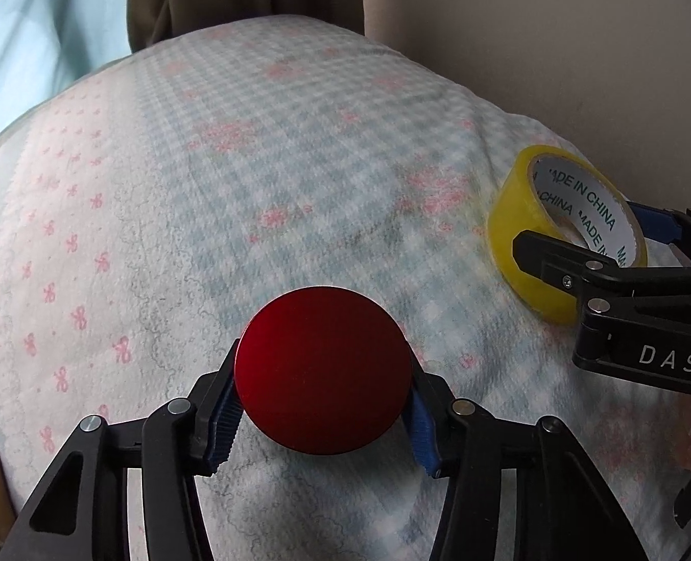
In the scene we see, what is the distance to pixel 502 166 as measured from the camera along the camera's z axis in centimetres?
19.9

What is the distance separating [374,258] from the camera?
0.514 feet

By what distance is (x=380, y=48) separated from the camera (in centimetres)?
32.4

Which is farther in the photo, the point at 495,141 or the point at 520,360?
the point at 495,141

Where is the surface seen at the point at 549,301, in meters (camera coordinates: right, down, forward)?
(0.098, 0.011, 0.128)

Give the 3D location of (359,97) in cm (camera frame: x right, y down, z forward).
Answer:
(1.5, -15.6, 23.7)

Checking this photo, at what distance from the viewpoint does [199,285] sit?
0.471 ft

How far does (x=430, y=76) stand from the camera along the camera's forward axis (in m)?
0.300

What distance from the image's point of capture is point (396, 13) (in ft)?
1.483

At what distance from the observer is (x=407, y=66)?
30.4cm

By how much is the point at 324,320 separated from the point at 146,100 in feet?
1.042

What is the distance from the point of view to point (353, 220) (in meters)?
0.166

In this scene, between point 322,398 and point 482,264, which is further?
point 482,264

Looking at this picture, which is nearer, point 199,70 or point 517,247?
point 517,247

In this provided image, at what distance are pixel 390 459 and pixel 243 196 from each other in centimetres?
15.8

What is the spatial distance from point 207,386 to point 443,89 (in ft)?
1.081

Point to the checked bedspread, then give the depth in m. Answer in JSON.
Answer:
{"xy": [230, 169], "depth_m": 0.185}

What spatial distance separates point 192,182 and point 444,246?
158 mm

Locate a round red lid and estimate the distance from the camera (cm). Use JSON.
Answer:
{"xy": [323, 369], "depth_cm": 8.5}
